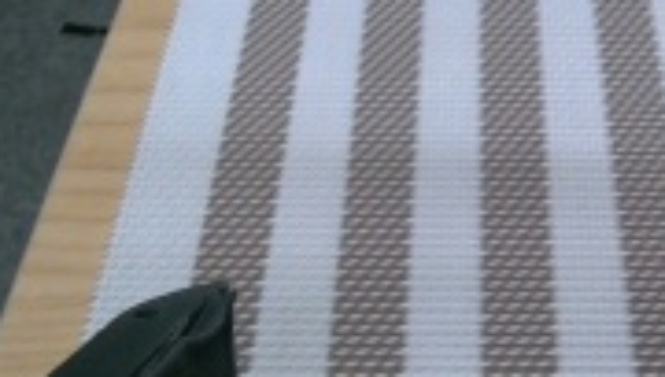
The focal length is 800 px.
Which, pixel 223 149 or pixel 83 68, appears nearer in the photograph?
pixel 223 149

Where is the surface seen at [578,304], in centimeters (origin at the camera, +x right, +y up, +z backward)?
(3.7, -1.8, -11.8)

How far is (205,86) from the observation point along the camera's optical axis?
15.7cm

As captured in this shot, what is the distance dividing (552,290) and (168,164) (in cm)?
6.9

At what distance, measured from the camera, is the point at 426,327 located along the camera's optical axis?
12.0cm

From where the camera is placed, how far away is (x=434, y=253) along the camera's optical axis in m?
0.128

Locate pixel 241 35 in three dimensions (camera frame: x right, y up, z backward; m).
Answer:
(-0.016, 0.029, -0.164)

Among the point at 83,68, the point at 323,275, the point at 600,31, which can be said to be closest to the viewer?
the point at 323,275

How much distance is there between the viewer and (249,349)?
12.3 cm

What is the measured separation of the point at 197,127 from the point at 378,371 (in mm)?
58

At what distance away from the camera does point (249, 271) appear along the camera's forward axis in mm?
131

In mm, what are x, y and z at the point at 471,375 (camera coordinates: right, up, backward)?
(20, -27, -114)

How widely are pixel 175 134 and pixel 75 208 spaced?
0.068 feet

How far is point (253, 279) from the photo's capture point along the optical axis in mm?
130

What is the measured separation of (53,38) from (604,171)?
3.567ft

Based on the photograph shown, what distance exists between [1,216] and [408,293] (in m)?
0.920

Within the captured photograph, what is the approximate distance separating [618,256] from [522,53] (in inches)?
1.88

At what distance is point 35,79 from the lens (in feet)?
3.582

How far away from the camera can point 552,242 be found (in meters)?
0.126

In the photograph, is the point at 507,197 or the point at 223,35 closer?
the point at 507,197

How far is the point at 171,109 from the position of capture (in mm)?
155

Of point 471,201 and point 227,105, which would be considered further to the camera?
point 227,105

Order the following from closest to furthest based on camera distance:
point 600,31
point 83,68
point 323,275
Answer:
1. point 323,275
2. point 600,31
3. point 83,68
